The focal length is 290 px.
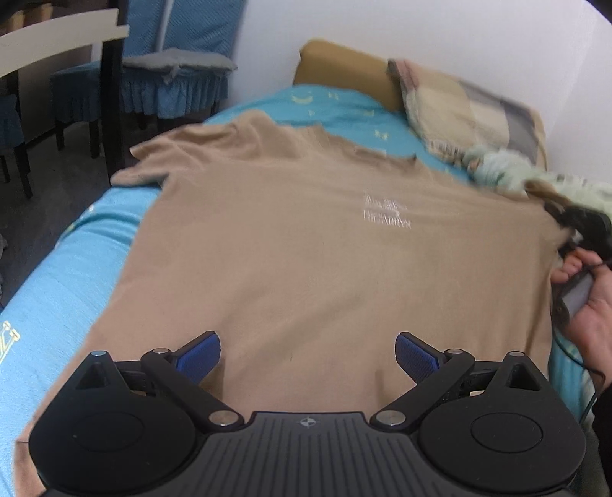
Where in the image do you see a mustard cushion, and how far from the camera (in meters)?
(344, 73), 0.828 meters

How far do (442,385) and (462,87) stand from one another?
104.5 centimetres

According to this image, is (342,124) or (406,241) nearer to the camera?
(406,241)

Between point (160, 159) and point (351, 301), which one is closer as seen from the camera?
point (351, 301)

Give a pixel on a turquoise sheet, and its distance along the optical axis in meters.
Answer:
(69, 275), 0.182 meters

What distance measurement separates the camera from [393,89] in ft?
2.686

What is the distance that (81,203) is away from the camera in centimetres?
75.6

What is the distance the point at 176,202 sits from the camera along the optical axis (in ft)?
0.810

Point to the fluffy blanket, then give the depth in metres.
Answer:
(509, 172), 0.494 metres

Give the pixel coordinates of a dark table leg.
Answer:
(111, 107)

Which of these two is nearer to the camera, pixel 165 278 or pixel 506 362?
pixel 506 362

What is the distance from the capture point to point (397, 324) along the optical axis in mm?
222

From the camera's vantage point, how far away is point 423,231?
0.329 meters

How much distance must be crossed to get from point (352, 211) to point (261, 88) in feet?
3.438

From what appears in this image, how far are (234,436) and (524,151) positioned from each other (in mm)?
1136

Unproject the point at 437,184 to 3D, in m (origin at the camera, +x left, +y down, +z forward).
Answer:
(-0.214, -0.135, 0.427)

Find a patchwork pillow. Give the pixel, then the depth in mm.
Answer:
(467, 111), 708 mm

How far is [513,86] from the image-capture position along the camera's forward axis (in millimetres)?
764

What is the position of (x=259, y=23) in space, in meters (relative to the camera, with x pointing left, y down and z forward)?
(0.208, -1.009, 0.850)

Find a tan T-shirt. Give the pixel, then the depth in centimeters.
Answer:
[306,245], 26.4 centimeters

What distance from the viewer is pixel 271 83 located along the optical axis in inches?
40.42

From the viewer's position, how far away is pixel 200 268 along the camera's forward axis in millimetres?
213

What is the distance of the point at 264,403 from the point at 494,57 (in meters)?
1.320
